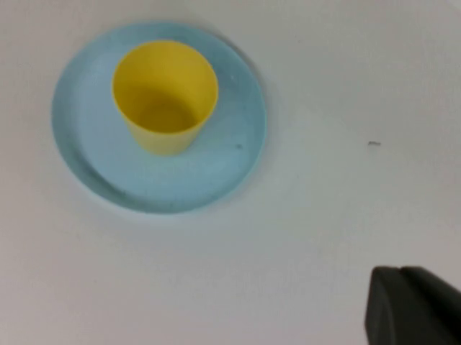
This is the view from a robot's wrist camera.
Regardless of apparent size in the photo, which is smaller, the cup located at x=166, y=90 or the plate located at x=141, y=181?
The cup.
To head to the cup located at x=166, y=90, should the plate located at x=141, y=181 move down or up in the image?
Up.
